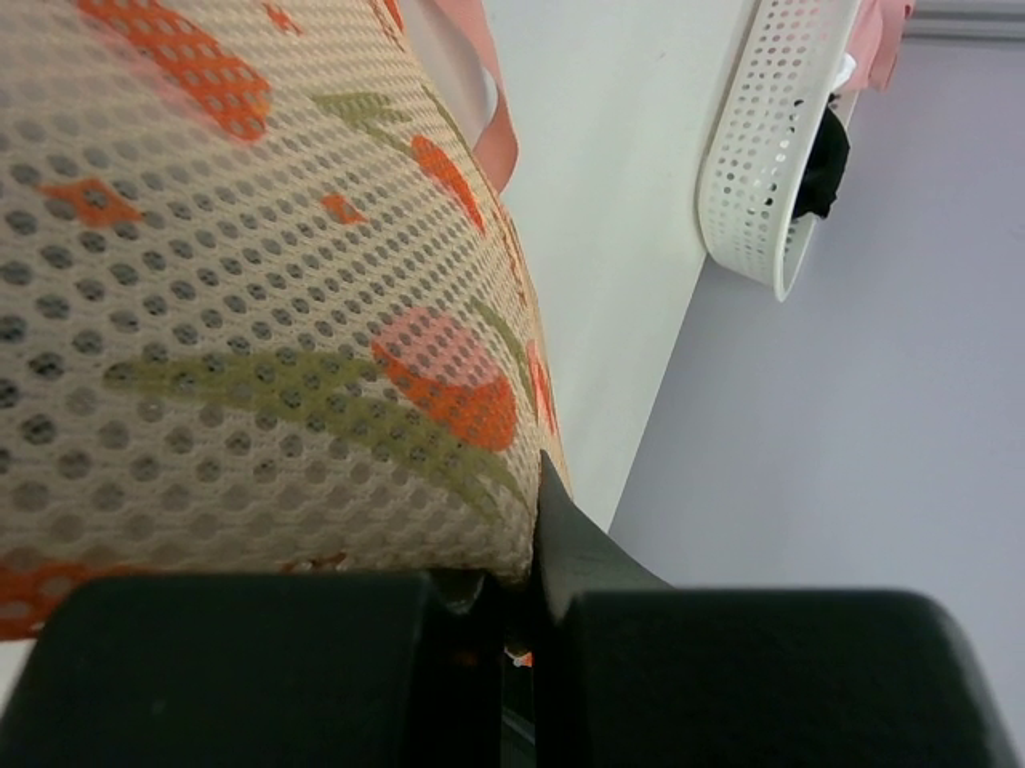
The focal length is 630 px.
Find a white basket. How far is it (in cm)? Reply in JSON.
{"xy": [745, 192], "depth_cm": 53.3}
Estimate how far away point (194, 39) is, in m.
0.08
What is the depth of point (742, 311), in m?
0.71
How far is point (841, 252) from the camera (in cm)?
68.2
